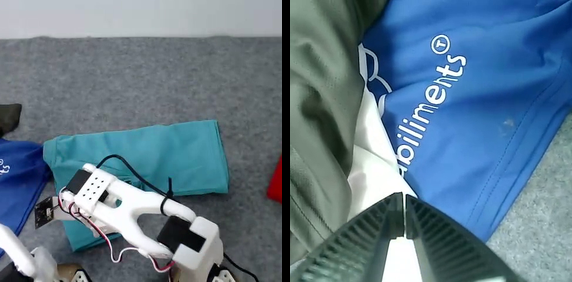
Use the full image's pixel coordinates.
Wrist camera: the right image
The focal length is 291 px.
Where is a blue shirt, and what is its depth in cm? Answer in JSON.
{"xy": [492, 92], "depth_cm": 19.2}
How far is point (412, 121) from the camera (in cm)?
21.1
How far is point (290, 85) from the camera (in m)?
0.158
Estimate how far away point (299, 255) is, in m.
0.211
